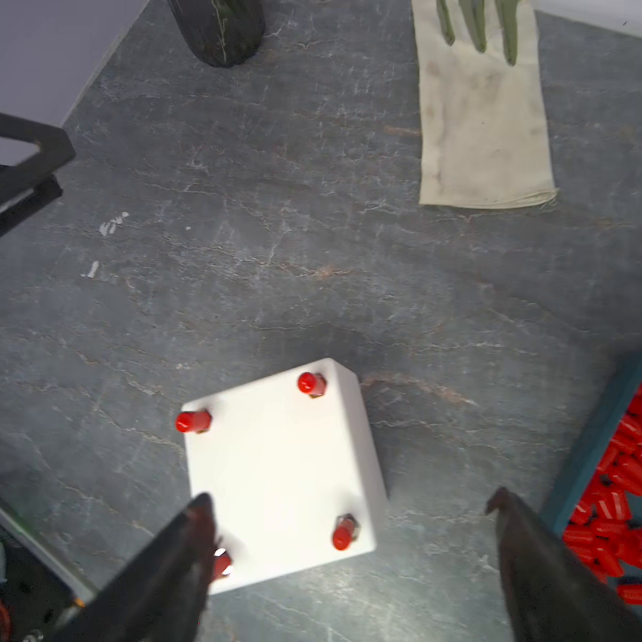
Exercise: find the lateral displacement from the fingertips to the white box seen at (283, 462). Report lengths in centimeters. Reply in plain English.
Answer: Relative to the jaws, the side-to-side position of the white box is 4.4cm left.
Exercise: find the lateral displacement from the fingertips to the soiled pale glove. Report lengths in centimeters. Reply in plain English.
Answer: Relative to the jaws, the side-to-side position of the soiled pale glove is 13.2cm right.
What is the up/down distance the TCP must travel in the tool frame to align with the soiled pale glove (centimeters)? Reply in plain English.
Answer: On the wrist cam picture, the soiled pale glove is away from where the fingers aim, vertically, by 9.2cm up.
I need the approach-axis distance from the fingertips to the white box. Report lengths in centimeters. Reply in plain English.
Answer: Counting only the direction the gripper points, the white box is ahead of the jaw tips by 10.0cm.
